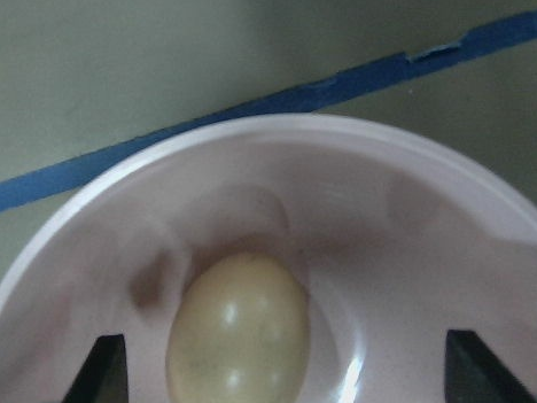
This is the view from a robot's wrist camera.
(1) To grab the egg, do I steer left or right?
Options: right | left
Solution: left
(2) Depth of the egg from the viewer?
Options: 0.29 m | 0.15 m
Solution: 0.15 m
